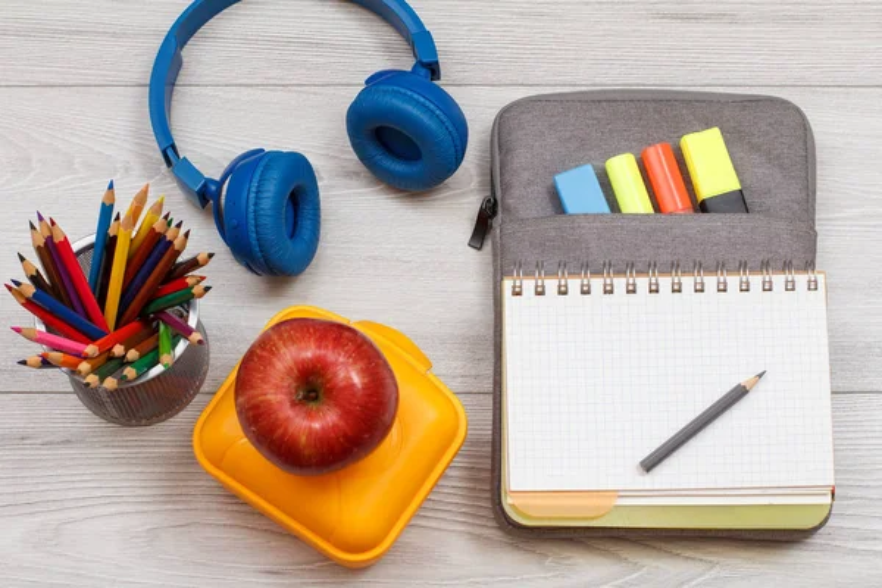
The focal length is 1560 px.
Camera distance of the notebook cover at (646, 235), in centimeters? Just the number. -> 96.2
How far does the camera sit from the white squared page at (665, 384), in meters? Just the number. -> 0.942
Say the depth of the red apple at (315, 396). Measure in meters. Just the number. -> 0.855
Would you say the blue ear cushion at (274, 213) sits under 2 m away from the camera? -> yes
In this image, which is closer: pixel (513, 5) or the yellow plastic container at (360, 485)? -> yellow plastic container at (360, 485)
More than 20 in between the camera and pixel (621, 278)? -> yes
